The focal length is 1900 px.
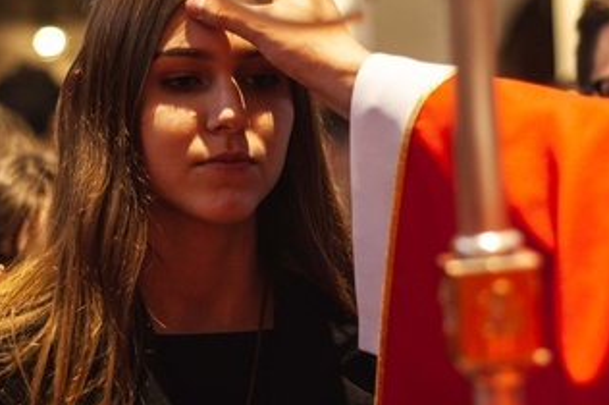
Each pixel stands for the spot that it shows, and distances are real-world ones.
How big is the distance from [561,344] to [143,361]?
33.9 inches

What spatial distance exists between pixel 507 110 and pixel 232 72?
617 millimetres

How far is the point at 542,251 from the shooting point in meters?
2.23

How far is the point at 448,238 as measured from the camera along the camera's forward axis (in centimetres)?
234

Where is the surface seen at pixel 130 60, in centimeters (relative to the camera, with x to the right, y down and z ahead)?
(-27, -22, 289)

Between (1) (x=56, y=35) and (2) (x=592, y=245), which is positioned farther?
(1) (x=56, y=35)

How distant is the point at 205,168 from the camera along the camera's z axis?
284 centimetres

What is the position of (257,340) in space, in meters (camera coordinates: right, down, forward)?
(-0.07, 0.21, 2.93)

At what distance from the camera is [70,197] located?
9.56 ft

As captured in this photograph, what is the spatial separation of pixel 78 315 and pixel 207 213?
0.24 metres

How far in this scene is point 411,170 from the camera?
238 centimetres

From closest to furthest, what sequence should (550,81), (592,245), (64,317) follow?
1. (592,245)
2. (64,317)
3. (550,81)

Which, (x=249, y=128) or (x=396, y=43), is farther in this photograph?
(x=396, y=43)

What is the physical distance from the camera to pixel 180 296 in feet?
9.61

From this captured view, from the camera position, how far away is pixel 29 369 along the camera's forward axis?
2.79m

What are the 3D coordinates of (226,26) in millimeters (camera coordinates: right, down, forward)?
(-113, -256, 2759)

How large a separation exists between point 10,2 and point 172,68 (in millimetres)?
16159

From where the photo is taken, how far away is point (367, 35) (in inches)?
434

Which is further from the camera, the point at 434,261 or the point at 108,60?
the point at 108,60

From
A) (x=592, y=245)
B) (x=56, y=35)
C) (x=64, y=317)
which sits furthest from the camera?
(x=56, y=35)

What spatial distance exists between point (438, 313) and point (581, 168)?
246 mm

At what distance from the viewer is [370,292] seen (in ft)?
8.40

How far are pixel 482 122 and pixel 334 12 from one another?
0.99 metres
